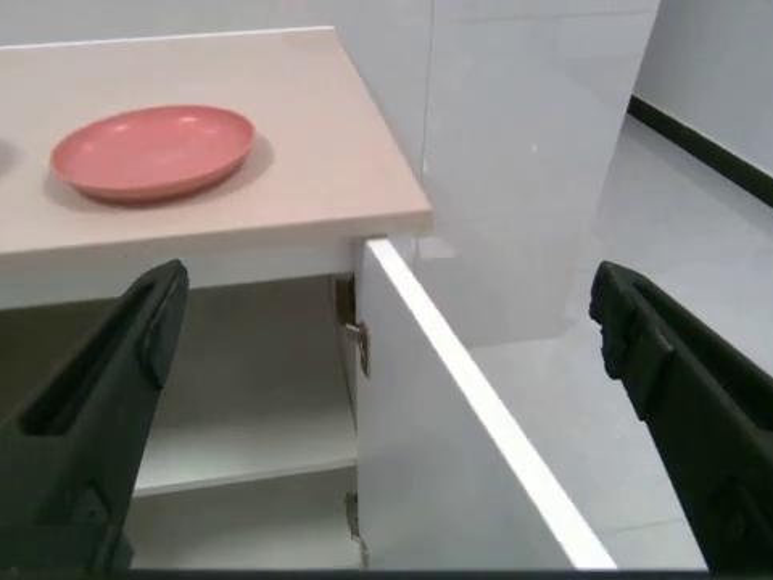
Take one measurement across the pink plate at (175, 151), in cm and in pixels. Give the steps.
Actual span: about 15.9 cm
Opposite edges: (52, 169), (251, 140)
Span in pixels = sqrt((251 - 52)^2 + (169 - 140)^2) = 201 px
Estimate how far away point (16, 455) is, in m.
0.07
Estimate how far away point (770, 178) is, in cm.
153.9
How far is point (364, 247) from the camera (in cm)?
38.3
